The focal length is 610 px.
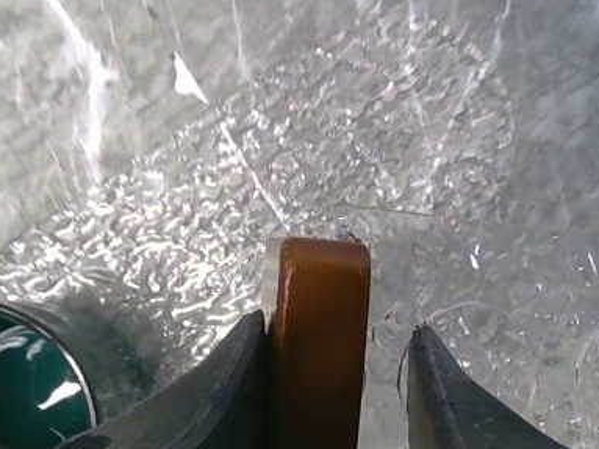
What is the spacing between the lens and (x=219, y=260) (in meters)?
0.286

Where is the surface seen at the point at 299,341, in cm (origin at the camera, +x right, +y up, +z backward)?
(0.0, -2.4, -12.3)

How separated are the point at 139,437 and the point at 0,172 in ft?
0.799

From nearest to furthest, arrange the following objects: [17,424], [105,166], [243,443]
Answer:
[243,443]
[17,424]
[105,166]

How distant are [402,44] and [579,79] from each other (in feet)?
0.303

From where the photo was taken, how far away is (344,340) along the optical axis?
12.4 centimetres

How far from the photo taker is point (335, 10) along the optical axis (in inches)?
11.98

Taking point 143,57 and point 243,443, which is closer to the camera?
point 243,443

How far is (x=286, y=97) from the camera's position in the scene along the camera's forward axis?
29.8 centimetres

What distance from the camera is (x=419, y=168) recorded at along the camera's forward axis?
29.4 centimetres

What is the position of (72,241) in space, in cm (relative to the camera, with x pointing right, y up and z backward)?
(-10.1, -0.8, -28.7)

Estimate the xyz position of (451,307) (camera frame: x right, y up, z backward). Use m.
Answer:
(0.073, -0.040, -0.287)

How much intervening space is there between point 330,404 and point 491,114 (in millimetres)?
217

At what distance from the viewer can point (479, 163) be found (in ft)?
0.968

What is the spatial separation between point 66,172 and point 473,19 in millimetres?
208

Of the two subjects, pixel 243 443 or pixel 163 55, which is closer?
pixel 243 443

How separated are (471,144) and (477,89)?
1.11 inches

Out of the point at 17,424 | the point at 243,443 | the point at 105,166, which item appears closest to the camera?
the point at 243,443

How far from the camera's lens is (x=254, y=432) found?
11.0 centimetres

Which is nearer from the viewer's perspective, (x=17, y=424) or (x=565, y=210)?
(x=17, y=424)

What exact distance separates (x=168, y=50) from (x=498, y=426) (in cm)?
26.0

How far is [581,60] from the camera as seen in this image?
304 millimetres

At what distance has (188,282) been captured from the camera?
28.5cm
